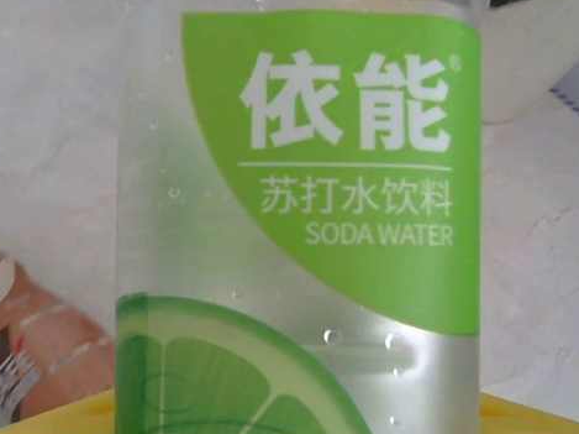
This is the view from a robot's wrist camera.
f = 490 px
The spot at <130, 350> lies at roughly 2.4 in from the camera.
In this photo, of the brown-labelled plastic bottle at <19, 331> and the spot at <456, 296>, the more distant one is the brown-labelled plastic bottle at <19, 331>.
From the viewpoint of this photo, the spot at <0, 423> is 9.8 in away.
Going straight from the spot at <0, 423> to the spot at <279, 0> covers 10.8 in.
